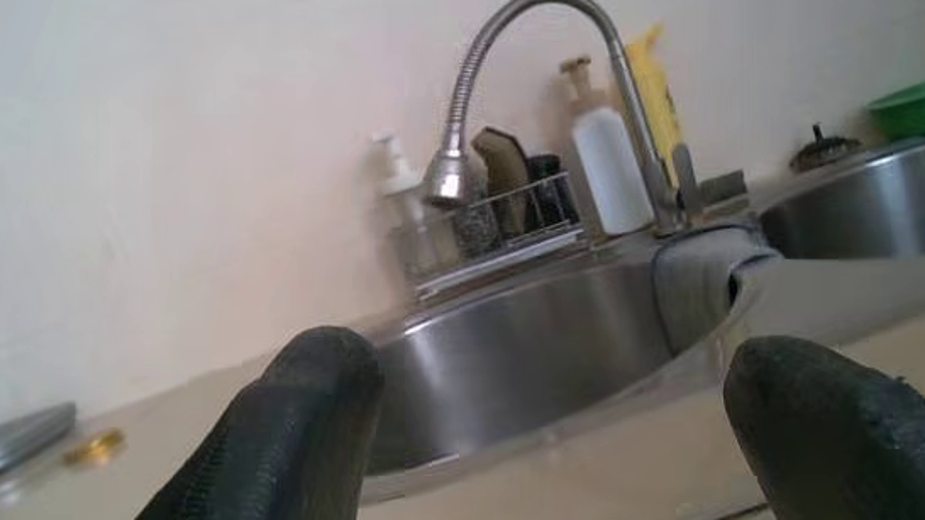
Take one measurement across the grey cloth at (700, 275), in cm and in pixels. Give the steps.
True span ≈ 10.6 cm
Endpoints: (661, 316), (748, 228)
Apparent span = √((748 - 661)² + (316 - 228)²) = 124 px
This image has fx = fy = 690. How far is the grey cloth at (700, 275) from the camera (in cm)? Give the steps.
Distance from the camera = focal length · true span / apparent span = 690 · 10.6 / 124 = 59.0 cm
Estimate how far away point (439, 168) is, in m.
0.526
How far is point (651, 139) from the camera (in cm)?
66.7
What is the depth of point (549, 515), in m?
0.259
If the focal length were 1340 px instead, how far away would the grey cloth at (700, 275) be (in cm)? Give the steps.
Distance from the camera = focal length · true span / apparent span = 1340 · 10.6 / 124 = 114.5 cm
